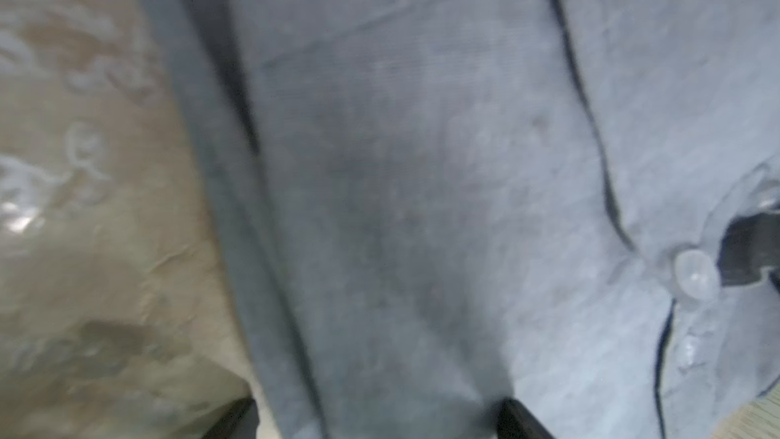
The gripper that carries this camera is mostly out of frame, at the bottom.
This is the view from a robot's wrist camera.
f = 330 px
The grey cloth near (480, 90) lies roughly 8cm from the fingertips.
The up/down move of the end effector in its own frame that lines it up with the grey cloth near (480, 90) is 8cm up.
